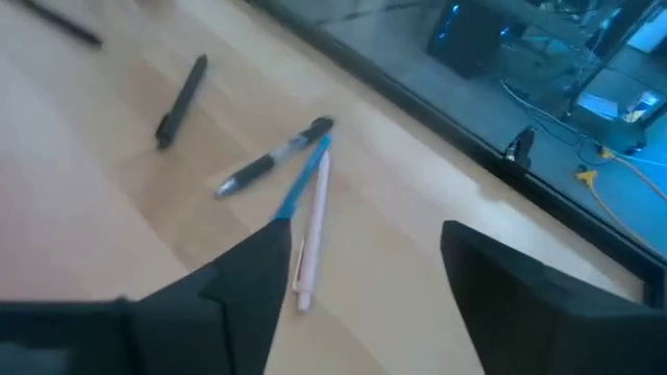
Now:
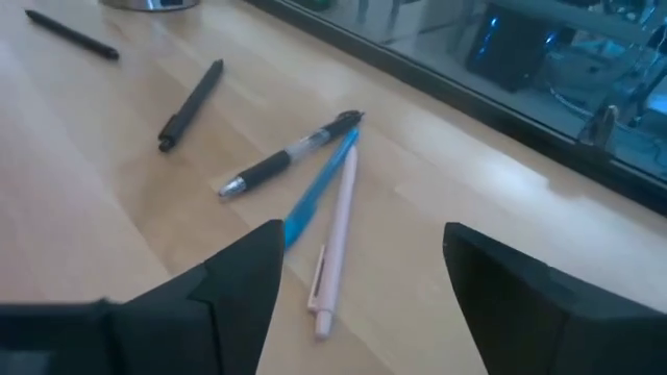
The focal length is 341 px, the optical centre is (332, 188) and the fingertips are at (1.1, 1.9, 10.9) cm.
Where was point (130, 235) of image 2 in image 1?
[143, 229]
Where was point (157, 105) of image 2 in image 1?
[145, 98]
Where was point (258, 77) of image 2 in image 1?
[239, 74]
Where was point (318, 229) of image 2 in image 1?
[299, 224]
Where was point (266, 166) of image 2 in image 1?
[254, 168]
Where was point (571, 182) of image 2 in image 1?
[495, 188]
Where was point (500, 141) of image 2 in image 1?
[445, 148]
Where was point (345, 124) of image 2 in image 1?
[319, 130]
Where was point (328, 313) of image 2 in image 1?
[308, 293]
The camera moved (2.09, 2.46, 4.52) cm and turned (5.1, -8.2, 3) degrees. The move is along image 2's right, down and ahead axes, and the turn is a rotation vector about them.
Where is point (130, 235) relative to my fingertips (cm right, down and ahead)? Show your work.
In image 1: (143, 229)
Lens distortion: small
With the camera's turn undone = (143, 229) rotated by (-5.1, 8.2, -3) degrees = (203, 265)
Disparity in x = 203 - 130 = 73 px
Pixels from centre = 203 - 332 = -129 px
Depth = (focal length * move right - pixels from centre * move ahead) / disparity = (341 * 2.09 - (-129) * 4.52) / 73 = (712.69 - (-583.08)) / 73 = 1295.77 / 73 = 17.8 cm
Right of the camera ≈ -10.7 cm
Down from the camera ≈ 2.5 cm
Offset = (right, down, depth) - fingertips = (-10.7, 2.5, 17.8) - (1.1, 1.9, 10.9) = (-11.8, 0.6, 6.9) cm
If I closed now, would that point be between the fingertips? no
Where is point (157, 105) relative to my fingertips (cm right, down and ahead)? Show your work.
In image 1: (145, 98)
Lens distortion: small
With the camera's turn undone = (145, 98) rotated by (-5.1, 8.2, -3) degrees = (204, 142)
Disparity in x = 204 - 157 = 47 px
Pixels from centre = 204 - 332 = -128 px
Depth = (focal length * move right - pixels from centre * move ahead) / disparity = (341 * 2.09 - (-128) * 4.52) / 47 = (712.69 - (-578.56)) / 47 = 1291.25 / 47 = 27.5 cm
Right of the camera ≈ -14.3 cm
Down from the camera ≈ -6.8 cm
Offset = (right, down, depth) - fingertips = (-14.3, -6.8, 27.5) - (1.1, 1.9, 10.9) = (-15.4, -8.7, 16.6) cm
If I closed now, would that point be between the fingertips? no
